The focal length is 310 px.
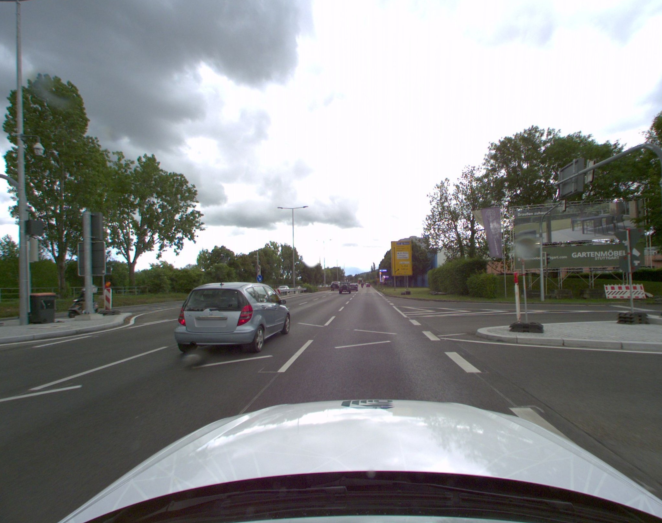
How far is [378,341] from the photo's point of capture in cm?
815

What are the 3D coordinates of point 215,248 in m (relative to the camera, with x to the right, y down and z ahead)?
(-25.89, -2.65, 75.15)

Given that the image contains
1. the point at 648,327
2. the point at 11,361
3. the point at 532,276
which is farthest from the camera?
the point at 532,276

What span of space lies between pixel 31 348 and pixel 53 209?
30546 mm

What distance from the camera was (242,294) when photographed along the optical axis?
264 inches

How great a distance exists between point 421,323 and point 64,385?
9.79 metres

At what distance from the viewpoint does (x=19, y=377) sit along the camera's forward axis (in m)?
5.90

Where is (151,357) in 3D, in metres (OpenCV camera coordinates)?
(-3.80, 2.06, 7.06)

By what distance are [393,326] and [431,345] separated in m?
3.37

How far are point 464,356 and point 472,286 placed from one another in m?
21.0

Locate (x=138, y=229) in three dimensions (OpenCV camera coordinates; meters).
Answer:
(-25.45, -4.02, 45.47)

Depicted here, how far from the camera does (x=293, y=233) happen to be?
42.2 m

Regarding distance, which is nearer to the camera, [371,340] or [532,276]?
[371,340]

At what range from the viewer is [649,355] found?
582 centimetres

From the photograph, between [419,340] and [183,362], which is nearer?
[183,362]

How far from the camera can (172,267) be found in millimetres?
65282

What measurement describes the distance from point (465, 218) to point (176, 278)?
4177 centimetres

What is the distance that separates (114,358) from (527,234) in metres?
24.5

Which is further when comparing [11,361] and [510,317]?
[510,317]

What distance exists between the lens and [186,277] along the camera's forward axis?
49.3 meters

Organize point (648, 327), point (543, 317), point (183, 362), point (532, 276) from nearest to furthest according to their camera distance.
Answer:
point (183, 362)
point (648, 327)
point (543, 317)
point (532, 276)

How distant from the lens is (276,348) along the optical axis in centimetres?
764

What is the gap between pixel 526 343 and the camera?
7.26m
